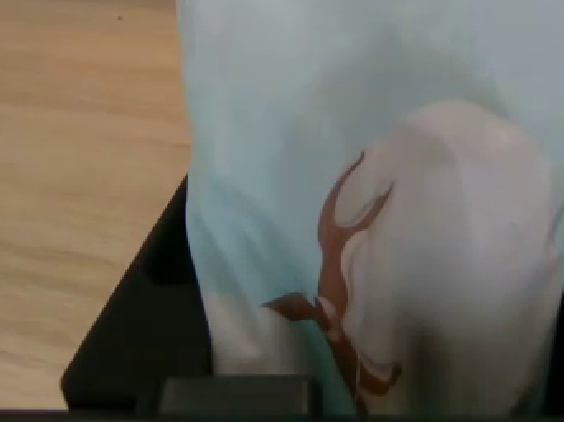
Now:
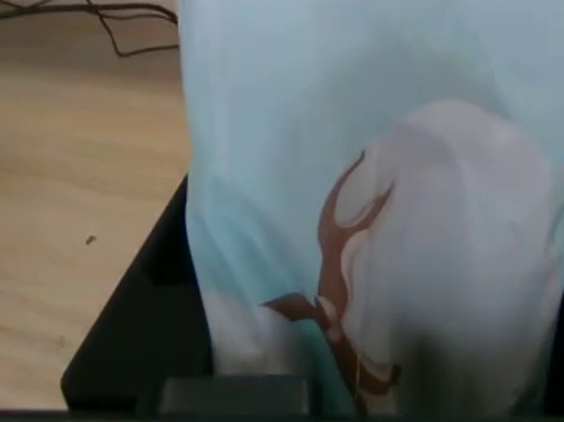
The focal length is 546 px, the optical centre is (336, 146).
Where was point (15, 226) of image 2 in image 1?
out of view
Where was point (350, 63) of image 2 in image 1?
moved
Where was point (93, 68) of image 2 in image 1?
out of view
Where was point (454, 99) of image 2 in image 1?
moved
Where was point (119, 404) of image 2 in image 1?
on the gripper
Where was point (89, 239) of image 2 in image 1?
out of view
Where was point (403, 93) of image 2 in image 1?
moved
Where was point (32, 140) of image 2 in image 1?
out of view
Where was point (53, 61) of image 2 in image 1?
out of view
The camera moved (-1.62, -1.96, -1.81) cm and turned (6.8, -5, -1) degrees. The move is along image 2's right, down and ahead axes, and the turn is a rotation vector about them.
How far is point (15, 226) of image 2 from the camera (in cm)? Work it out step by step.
Same point in image 1: out of view, so can't triangulate
Depth ≈ 30.5 cm
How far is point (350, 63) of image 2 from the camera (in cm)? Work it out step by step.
Same point in image 1: it moved, so can't triangulate
Depth ≈ 6.6 cm
